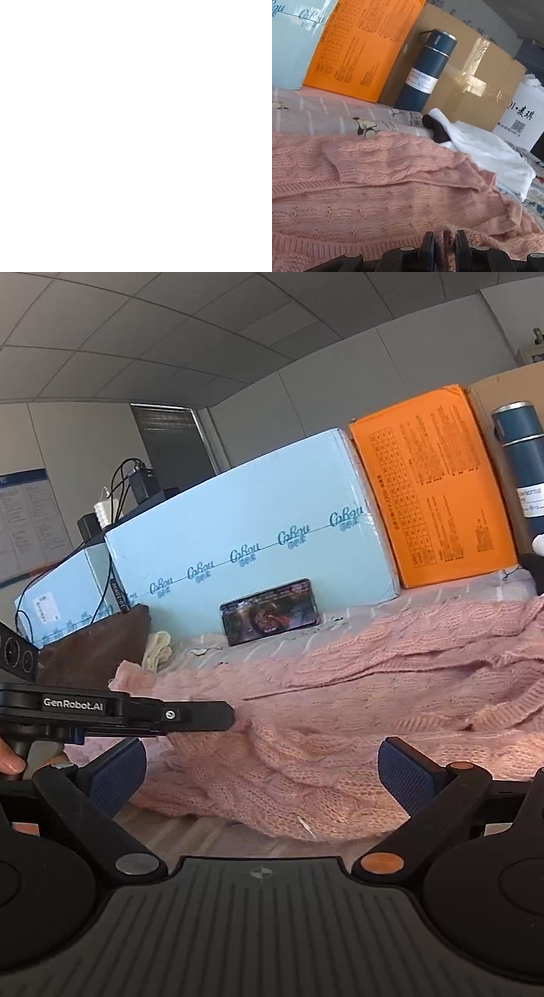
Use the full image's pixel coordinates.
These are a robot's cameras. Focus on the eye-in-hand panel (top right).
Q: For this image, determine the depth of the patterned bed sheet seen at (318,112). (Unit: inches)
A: Approximately 14.2 inches
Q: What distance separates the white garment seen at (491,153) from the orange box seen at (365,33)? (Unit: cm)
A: Approximately 38.4 centimeters
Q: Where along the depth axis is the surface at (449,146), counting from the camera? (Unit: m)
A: Approximately 0.462 meters
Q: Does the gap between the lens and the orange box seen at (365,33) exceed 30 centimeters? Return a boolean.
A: True
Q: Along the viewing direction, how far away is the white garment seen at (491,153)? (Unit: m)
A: Approximately 0.532 meters
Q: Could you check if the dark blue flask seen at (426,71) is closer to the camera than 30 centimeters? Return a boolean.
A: False
